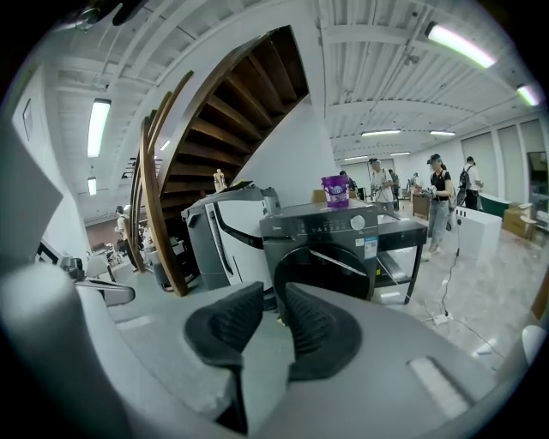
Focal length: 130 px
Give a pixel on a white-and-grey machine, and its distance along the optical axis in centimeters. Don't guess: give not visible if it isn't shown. (220, 236), 92.4 cm
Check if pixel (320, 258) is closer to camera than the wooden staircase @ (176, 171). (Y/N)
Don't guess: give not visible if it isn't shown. Y
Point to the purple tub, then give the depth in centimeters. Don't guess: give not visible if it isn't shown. (334, 190), 70.0 cm
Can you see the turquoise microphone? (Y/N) N
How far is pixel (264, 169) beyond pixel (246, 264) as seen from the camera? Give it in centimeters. 112.9
